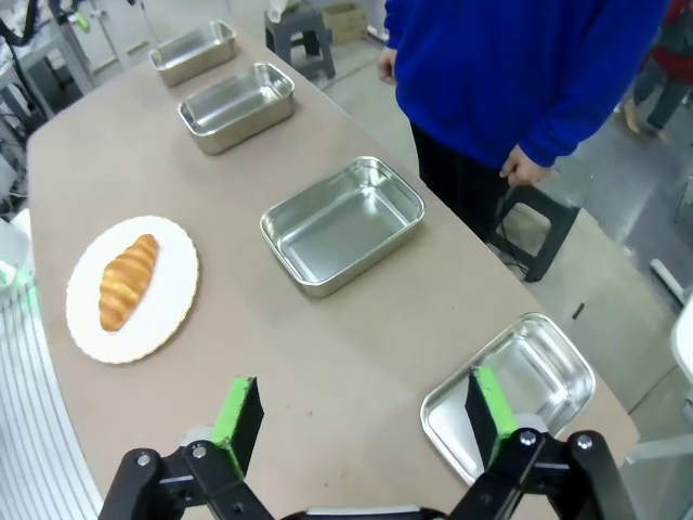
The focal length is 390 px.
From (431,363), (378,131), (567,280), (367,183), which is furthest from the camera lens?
(378,131)

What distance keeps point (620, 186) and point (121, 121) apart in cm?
203.9

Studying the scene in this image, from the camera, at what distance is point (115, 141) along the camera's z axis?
0.640 meters

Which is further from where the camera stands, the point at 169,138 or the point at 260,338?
the point at 169,138

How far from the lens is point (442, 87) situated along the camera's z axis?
0.650 metres

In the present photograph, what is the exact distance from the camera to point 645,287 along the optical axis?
4.394 feet

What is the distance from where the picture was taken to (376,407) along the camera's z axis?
0.411 m

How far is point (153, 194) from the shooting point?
0.568m

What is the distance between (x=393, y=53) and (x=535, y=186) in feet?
2.044

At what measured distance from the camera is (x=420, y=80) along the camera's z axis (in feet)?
2.229

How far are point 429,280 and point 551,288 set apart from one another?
1.119 meters

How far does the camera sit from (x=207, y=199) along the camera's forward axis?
0.555 m

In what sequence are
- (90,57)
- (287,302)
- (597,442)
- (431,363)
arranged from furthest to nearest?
(90,57) > (287,302) > (431,363) > (597,442)

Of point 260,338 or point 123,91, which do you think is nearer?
point 260,338

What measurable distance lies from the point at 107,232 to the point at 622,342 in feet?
5.401

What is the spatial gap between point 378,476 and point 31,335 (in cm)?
72.3

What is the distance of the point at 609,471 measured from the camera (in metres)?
0.073

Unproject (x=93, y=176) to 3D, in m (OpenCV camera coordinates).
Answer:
(-0.465, -0.168, 0.601)

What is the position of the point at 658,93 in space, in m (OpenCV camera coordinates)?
(1.856, -1.036, 1.626)

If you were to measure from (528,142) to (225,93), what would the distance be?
55.3 centimetres

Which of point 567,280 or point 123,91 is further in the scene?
point 567,280

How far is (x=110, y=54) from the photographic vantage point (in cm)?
227.4

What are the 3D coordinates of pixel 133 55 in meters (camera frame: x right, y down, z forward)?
(-1.525, -1.513, 2.217)
